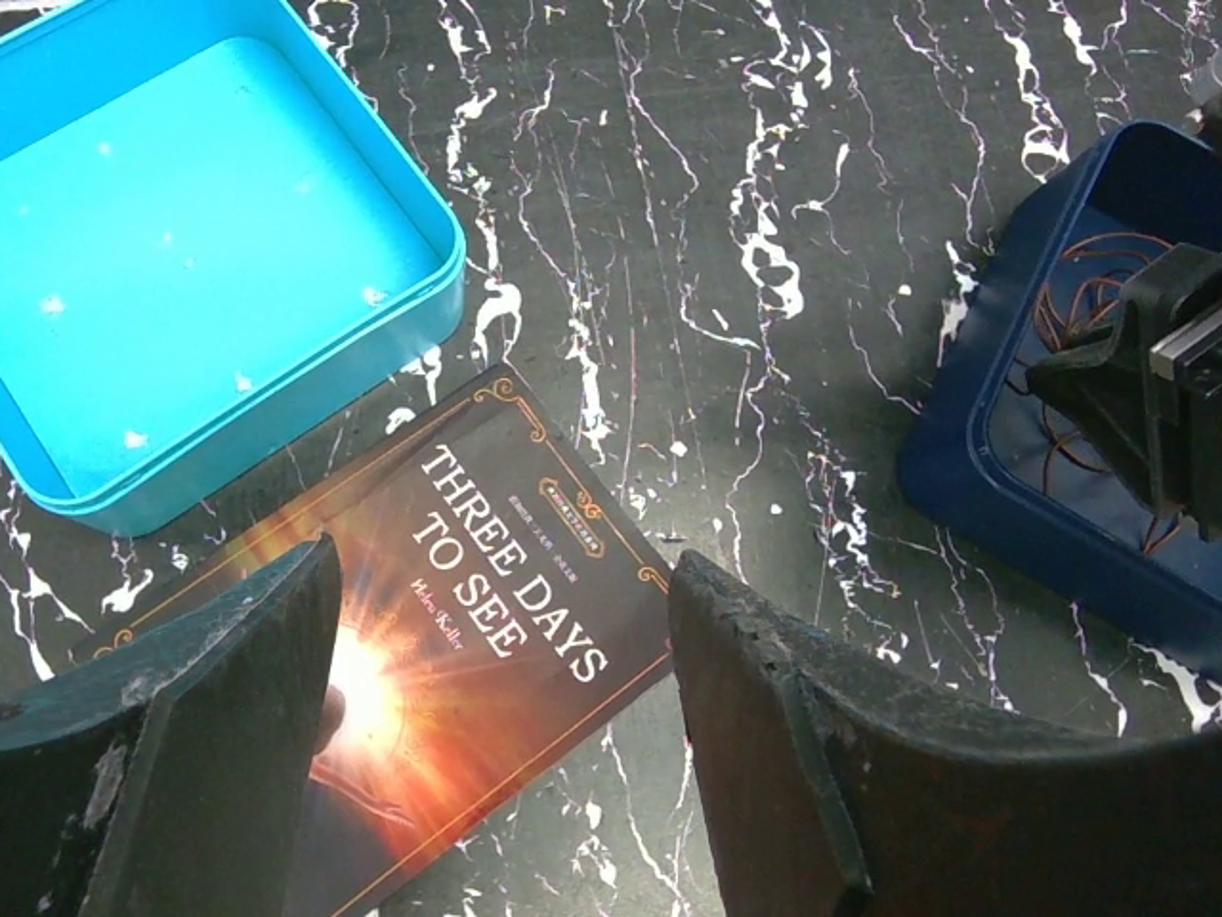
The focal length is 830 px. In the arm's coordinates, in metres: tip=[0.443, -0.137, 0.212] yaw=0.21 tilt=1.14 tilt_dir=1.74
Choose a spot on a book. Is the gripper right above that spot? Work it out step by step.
Book: at (499, 648)
Where the gripper would land: (468, 633)
Gap right in the picture: about 0.012 m
Gap up in the picture: about -0.007 m
Picture right, in the arm's axes = (cos(yaw), sin(yaw)) = (cos(0.21), sin(0.21)) = (0.978, 0.208)
Picture up, in the arm's axes = (-sin(yaw), cos(yaw)) = (-0.208, 0.978)
Move = gap right * picture right + gap up * picture up = 0.012 * (0.978, 0.208) + (-0.007) * (-0.208, 0.978) = (0.013, -0.004) m
Goal = tip + move = (0.443, -0.137) + (0.013, -0.004) = (0.456, -0.141) m
Length of the move = sqrt(0.013^2 + (-0.004)^2) = 0.014 m
Lined up (within 0.02 m)? 0.014 < 0.02, so yes
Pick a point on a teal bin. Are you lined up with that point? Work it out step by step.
Teal bin: at (157, 220)
Where the gripper would land: (468, 633)
Gap right in the picture: about -0.141 m
Gap up in the picture: about 0.179 m
Picture right, in the arm's axes = (cos(yaw), sin(yaw)) = (cos(0.21), sin(0.21)) = (0.978, 0.208)
Picture up, in the arm's axes = (-sin(yaw), cos(yaw)) = (-0.208, 0.978)
Move = gap right * picture right + gap up * picture up = -0.141 * (0.978, 0.208) + 0.179 * (-0.208, 0.978) = (-0.175, 0.146) m
Goal = tip + move = (0.443, -0.137) + (-0.175, 0.146) = (0.268, 0.009) m
Length of the move = sqrt((-0.175)^2 + 0.146^2) = 0.228 m
Lined up (within 0.02 m)? 0.228 >= 0.02, so no
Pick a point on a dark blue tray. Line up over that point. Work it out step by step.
Dark blue tray: at (1152, 186)
Where the gripper would land: (468, 633)
Gap right in the picture: about 0.307 m
Gap up in the picture: about 0.197 m
Picture right, in the arm's axes = (cos(yaw), sin(yaw)) = (cos(0.21), sin(0.21)) = (0.978, 0.208)
Picture up, in the arm's axes = (-sin(yaw), cos(yaw)) = (-0.208, 0.978)
Move = gap right * picture right + gap up * picture up = 0.307 * (0.978, 0.208) + 0.197 * (-0.208, 0.978) = (0.259, 0.257) m
Goal = tip + move = (0.443, -0.137) + (0.259, 0.257) = (0.702, 0.120) m
Length of the move = sqrt(0.259^2 + 0.257^2) = 0.365 m
Lined up to begin with (within 0.02 m)? 0.365 >= 0.02, so no
